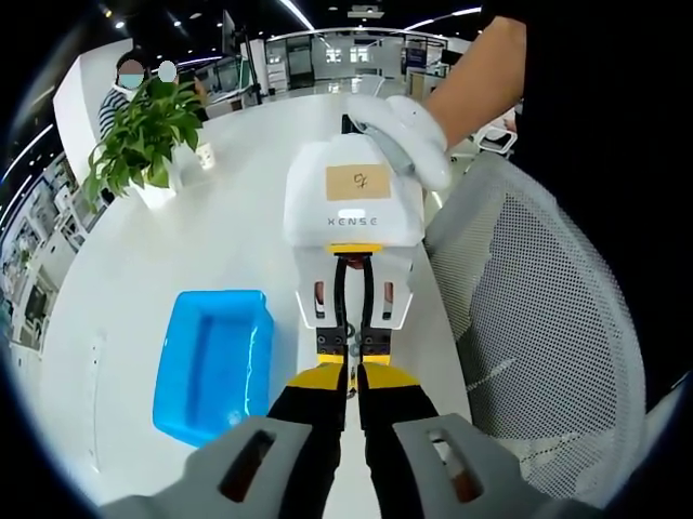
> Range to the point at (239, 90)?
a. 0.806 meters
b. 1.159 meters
b.
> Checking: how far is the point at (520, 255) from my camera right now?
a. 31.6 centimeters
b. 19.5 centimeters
b.
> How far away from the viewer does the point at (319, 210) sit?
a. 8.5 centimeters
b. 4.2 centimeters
a.
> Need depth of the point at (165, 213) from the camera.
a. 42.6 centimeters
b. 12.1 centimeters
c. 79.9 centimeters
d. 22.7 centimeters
a.
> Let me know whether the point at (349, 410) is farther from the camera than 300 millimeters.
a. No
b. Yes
a.
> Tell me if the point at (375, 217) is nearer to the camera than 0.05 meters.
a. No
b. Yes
a.
